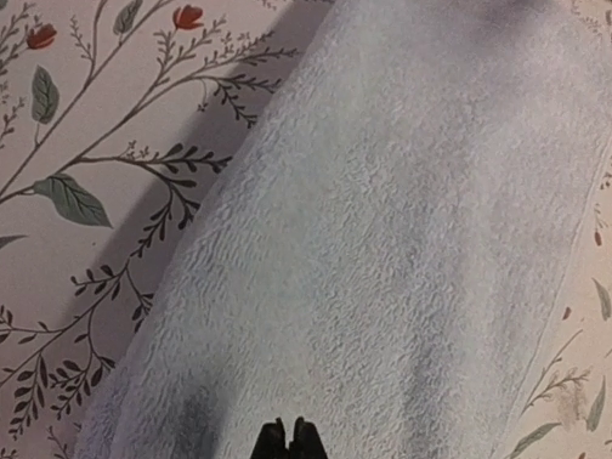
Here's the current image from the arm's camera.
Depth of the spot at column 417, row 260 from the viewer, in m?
0.155 m
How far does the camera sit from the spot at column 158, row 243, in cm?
15.4 cm
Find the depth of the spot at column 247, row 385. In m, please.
0.135 m
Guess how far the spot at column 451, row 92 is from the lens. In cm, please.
17.2 cm
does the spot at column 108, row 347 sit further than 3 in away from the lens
Yep
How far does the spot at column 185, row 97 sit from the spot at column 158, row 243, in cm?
6.3 cm
